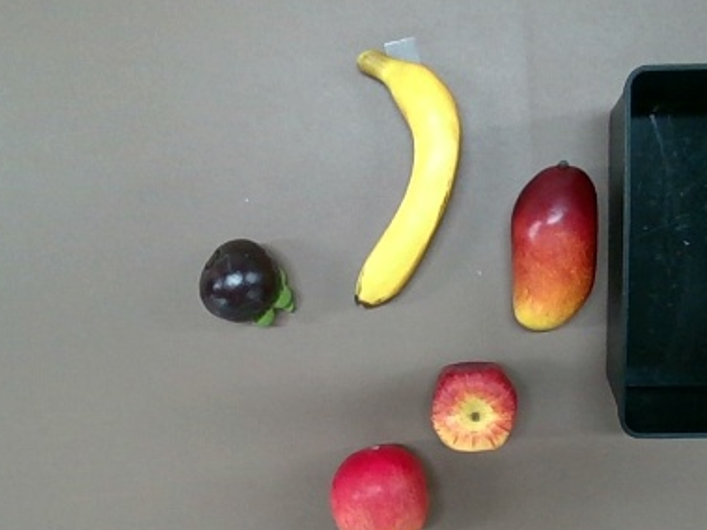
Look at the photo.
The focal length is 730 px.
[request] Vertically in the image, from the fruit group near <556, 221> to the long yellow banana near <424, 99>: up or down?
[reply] Up.
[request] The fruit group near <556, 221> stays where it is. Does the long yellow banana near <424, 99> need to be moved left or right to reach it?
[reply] Right.
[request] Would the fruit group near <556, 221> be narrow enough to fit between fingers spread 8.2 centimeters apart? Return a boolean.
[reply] True
